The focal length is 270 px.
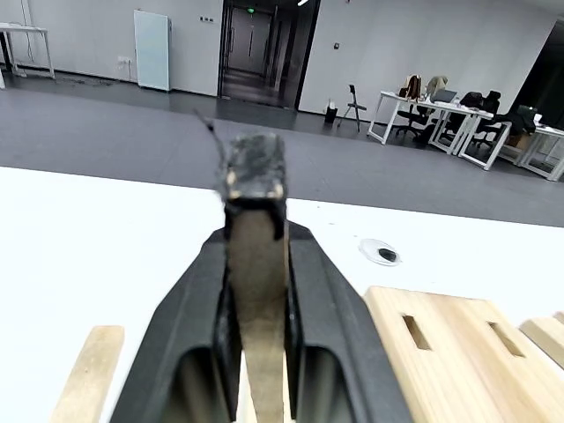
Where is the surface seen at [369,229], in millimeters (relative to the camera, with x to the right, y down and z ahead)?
(155, 17, 437)

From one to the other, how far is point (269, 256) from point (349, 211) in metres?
0.44

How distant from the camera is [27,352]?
0.19 meters

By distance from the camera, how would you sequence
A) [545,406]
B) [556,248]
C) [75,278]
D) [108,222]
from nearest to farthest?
[545,406]
[75,278]
[108,222]
[556,248]

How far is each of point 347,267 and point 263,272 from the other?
0.31 meters

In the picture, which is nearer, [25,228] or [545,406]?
[545,406]

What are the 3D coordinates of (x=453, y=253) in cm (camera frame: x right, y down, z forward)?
(28.0, 5.4, 42.0)

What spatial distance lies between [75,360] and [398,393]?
0.23 metres

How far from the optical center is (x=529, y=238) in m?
0.51

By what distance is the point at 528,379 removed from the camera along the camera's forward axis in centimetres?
21.8

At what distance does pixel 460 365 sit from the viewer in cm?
21.8

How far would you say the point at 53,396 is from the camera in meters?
0.17

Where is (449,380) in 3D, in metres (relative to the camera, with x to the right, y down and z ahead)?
(0.133, 0.123, 0.204)

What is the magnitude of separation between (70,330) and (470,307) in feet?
1.23

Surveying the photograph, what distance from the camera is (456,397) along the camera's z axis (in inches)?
7.57

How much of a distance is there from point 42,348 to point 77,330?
0.02 metres

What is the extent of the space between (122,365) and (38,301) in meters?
0.10

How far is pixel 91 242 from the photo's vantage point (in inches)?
11.91

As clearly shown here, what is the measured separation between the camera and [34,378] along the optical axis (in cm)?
17.9

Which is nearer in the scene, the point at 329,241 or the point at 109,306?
the point at 109,306

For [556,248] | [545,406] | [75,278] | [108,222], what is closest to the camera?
[545,406]

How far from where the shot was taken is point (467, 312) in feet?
0.90

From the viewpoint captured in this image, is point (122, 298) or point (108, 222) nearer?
point (122, 298)
